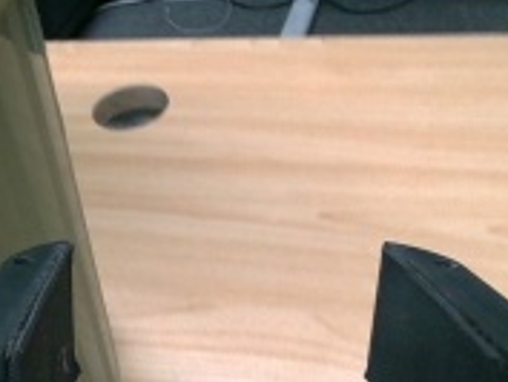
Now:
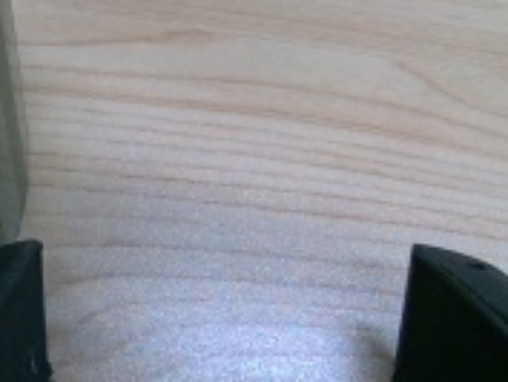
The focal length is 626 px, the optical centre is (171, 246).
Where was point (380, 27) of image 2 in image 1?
[307, 294]
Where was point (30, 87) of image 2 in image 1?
[119, 342]
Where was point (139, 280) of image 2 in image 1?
out of view
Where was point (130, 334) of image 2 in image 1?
out of view
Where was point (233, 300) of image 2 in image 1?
out of view
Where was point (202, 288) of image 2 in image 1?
out of view
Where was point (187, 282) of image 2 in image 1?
out of view
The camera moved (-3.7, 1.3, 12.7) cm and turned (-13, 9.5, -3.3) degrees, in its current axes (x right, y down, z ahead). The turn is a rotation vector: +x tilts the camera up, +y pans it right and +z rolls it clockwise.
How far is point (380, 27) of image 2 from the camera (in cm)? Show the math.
Same point in image 1: (307, 294)
Lens distortion: small
Corrected for the turn = (307, 294) rotated by (13, -9.5, 3.3) degrees = (203, 156)
Parallax in x = 203 - 380 = -177 px
Pixels from centre = 203 - 171 = 32 px
Depth = (focal length * move right - pixels from centre * move ahead) / parallax = (626 * (-3.7) - 32 * 12.7) / (-177) = (-2316.2 - 406.4) / (-177) = -2722.6 / (-177) = 15.4 cm
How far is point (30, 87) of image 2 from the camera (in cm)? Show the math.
Same point in image 1: (119, 342)
Lens distortion: small
Corrected for the turn = (119, 342) rotated by (13, -9.5, 3.3) degrees = (11, 193)
Parallax in y = 193 - 87 = 106 px
Pixels from centre = 193 - 246 = -53 px
Depth = (focal length * move down - pixels from centre * move ahead) / parallax = (626 * 1.3 - (-53) * 12.7) / 106 = (813.8 - (-673.1)) / 106 = 1486.9 / 106 = 14.0 cm
